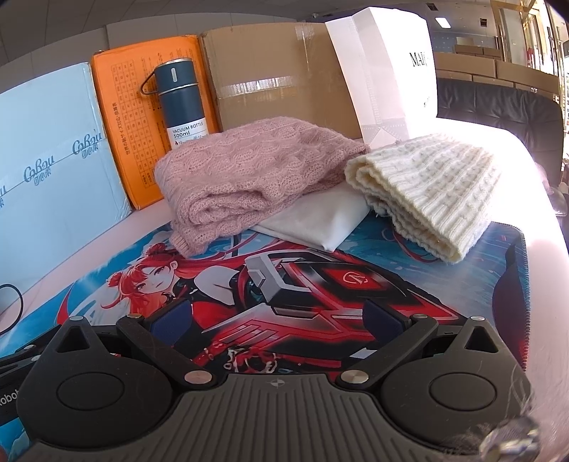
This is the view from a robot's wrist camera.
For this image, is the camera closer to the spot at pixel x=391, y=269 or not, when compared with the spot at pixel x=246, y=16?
yes
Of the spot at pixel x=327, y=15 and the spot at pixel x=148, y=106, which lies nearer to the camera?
the spot at pixel x=148, y=106
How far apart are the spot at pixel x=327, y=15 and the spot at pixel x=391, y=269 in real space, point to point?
6.029 meters
